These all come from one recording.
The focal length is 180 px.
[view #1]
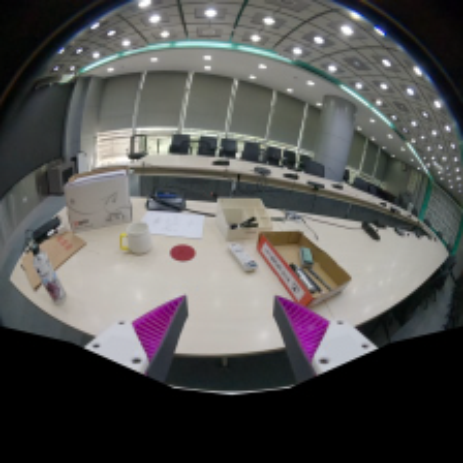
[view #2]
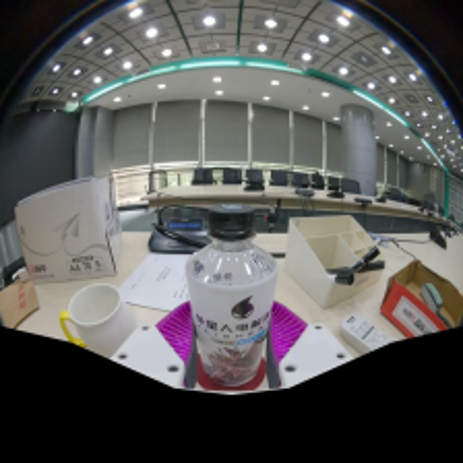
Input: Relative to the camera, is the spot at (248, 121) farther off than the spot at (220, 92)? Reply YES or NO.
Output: YES
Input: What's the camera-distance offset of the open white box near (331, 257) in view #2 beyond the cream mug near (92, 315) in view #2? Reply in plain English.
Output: The distance from the camera to the open white box near (331, 257) in view #2 exceeds that to the cream mug near (92, 315) in view #2 by 7.7 inches.
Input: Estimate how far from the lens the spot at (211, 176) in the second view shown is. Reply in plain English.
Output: Seen from the camera, the spot at (211, 176) in the second view shown lies at a depth of 171.2 inches.
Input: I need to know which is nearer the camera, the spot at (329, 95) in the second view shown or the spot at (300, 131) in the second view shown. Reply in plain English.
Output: Weighing the spot at (329, 95) in the second view shown against the spot at (300, 131) in the second view shown for camera distance, the nearer is the spot at (329, 95) in the second view shown.
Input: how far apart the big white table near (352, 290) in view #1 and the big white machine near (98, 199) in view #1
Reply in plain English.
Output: The distance from the big white table near (352, 290) in view #1 to the big white machine near (98, 199) in view #1 is 42.9 inches.
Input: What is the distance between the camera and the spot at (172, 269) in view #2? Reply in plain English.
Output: The spot at (172, 269) in view #2 sits 15.4 inches from the camera.
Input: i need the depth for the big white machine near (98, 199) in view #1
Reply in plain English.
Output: The depth of the big white machine near (98, 199) in view #1 is 22.9 inches.
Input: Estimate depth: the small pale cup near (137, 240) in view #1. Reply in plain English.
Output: The camera is separated from the small pale cup near (137, 240) in view #1 by 21.3 inches.
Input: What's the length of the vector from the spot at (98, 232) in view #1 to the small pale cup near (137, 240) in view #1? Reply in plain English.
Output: The spot at (98, 232) in view #1 and the small pale cup near (137, 240) in view #1 are 10.8 inches apart.
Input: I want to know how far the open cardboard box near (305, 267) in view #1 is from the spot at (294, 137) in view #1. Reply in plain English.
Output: The distance of the open cardboard box near (305, 267) in view #1 from the spot at (294, 137) in view #1 is about 247.4 inches.
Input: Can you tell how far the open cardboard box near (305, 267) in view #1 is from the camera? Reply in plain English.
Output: From the lens, the open cardboard box near (305, 267) in view #1 is about 25.8 inches away.
